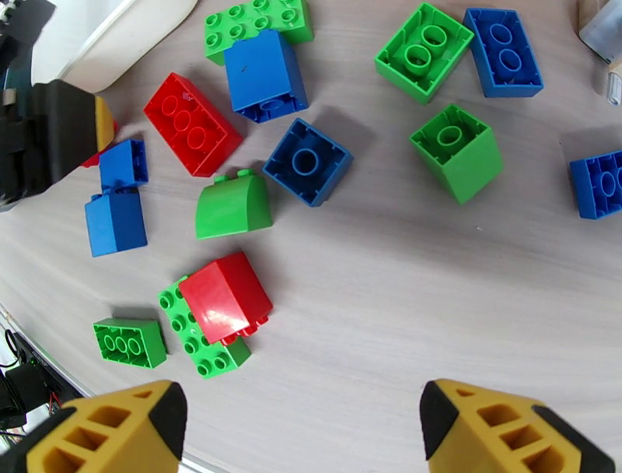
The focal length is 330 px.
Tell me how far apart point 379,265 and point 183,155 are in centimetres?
12.4

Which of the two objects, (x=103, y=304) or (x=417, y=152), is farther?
(x=103, y=304)

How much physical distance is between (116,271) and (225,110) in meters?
0.150

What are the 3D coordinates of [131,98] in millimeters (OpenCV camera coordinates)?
(-135, -107, 202)

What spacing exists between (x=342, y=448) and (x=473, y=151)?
0.649 ft

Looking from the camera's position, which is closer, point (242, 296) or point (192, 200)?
point (242, 296)

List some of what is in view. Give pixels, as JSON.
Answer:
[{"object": "red lego", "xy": [97, 155]}]

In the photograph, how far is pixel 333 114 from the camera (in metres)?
0.166

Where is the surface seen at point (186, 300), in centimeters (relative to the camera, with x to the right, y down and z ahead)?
(-7.3, 3.6, 18.2)

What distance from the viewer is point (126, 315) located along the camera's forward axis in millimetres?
226

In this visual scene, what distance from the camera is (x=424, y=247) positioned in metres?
0.162

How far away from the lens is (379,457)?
18.2 centimetres

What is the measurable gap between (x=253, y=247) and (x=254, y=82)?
92mm

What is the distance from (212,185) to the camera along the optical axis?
6.78 inches

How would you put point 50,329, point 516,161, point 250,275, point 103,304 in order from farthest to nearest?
point 50,329
point 103,304
point 250,275
point 516,161

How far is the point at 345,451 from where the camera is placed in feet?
0.619

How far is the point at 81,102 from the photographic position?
14.2 cm

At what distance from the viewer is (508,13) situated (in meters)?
0.113
